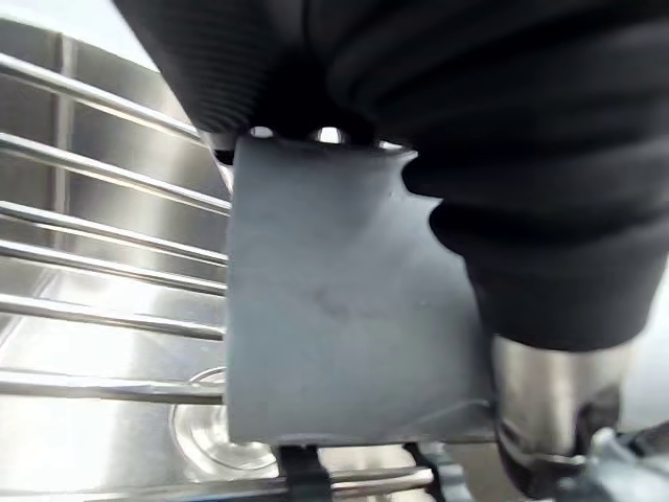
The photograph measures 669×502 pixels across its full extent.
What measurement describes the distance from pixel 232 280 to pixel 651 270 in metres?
0.082

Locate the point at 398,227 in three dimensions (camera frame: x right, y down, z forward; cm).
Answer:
(1.4, -0.8, 7.8)

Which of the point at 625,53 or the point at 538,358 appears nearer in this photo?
the point at 625,53

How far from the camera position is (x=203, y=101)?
7.5 cm

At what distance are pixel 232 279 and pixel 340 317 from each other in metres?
0.026

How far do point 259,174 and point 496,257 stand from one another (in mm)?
57

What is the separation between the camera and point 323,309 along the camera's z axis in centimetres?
7.5

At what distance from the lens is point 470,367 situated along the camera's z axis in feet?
0.259

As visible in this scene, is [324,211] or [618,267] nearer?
[618,267]

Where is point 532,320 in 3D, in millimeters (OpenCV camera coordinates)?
(39, 13, 65)

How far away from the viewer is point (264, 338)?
0.238 feet

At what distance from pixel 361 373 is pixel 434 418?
22mm

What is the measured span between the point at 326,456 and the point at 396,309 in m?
0.065

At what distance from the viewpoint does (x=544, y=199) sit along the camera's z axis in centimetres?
5.1

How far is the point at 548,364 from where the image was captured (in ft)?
0.226

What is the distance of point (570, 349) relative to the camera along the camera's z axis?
66 mm

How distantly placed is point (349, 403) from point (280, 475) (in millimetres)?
59

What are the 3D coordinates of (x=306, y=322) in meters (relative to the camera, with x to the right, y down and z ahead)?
(-0.009, 0.015, 0.074)

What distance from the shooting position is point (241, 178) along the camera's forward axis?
0.078 m

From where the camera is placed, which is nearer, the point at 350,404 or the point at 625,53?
the point at 625,53

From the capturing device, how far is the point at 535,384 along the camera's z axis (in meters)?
0.072
